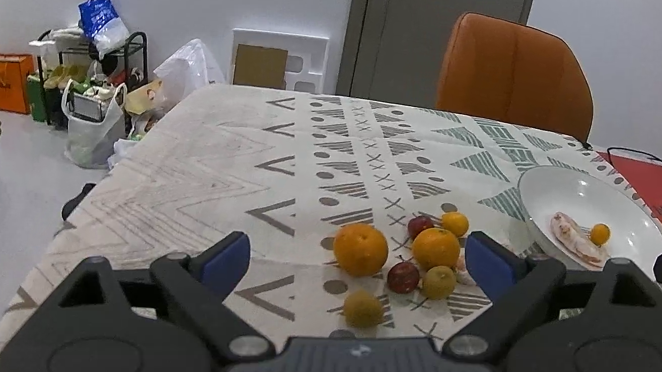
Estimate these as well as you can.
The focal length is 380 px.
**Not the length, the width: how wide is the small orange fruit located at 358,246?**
41 mm

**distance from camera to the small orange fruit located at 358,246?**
271 mm

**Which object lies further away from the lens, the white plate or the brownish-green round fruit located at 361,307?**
the white plate

